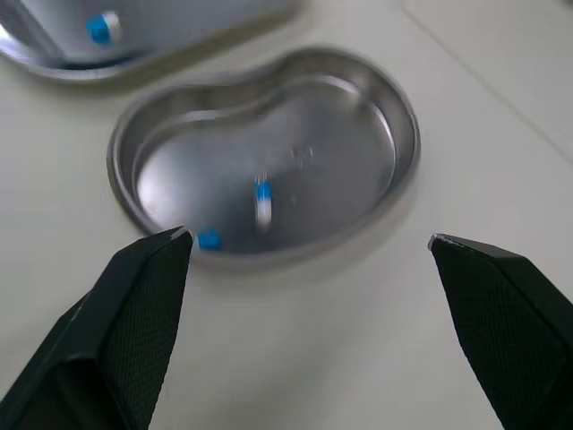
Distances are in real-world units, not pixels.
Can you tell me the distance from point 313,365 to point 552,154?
23.1cm

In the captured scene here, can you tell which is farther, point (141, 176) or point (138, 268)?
point (141, 176)

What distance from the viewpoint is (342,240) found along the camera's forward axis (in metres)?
0.164

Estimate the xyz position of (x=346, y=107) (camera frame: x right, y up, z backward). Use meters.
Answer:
(0.037, 0.069, -0.220)

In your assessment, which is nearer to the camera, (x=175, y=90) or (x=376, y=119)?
(x=175, y=90)

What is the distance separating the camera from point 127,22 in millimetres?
214

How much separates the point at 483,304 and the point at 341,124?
6.24 inches

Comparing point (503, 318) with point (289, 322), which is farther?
point (289, 322)

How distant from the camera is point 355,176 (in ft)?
0.666

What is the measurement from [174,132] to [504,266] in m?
0.171

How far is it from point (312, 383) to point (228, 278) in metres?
0.059

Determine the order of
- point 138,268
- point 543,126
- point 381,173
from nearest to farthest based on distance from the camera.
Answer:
point 138,268
point 381,173
point 543,126

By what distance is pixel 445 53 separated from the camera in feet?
0.864

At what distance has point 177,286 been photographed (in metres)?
0.086

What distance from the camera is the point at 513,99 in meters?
0.260

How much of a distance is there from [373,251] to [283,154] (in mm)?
74

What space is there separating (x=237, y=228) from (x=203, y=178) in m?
0.033

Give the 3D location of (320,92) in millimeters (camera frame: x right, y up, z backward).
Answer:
(21, 78, -219)

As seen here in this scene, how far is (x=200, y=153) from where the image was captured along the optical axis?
0.617ft

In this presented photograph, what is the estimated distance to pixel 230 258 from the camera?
16.8cm

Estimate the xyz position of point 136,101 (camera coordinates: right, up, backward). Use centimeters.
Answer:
(-7.8, 6.0, -18.0)

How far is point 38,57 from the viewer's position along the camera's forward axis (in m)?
0.190

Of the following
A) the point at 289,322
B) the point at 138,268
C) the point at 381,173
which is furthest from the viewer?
the point at 381,173
